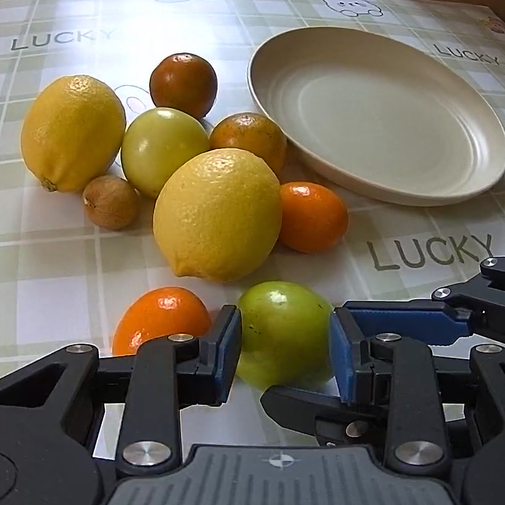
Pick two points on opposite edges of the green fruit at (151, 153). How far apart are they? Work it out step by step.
Real span ≈ 4.4 cm
Edges: (126, 177), (190, 116)
Span in the image = √((190 - 126)² + (177 - 116)²) = 88 px
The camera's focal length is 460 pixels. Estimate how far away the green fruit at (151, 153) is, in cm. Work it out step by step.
Distance = focal length · real span / span in the image = 460 · 4.4 / 88 = 23.0 cm
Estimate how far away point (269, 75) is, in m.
0.321
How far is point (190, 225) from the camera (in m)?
0.187
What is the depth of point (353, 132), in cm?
31.2
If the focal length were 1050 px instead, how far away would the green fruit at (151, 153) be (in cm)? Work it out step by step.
Distance = focal length · real span / span in the image = 1050 · 4.4 / 88 = 52.5 cm
